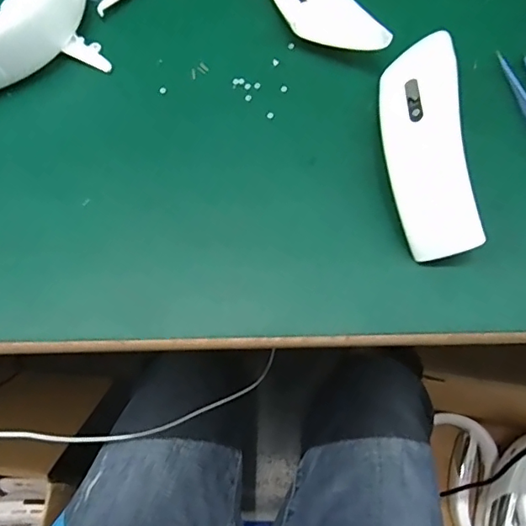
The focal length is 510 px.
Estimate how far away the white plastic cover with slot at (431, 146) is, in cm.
31.8
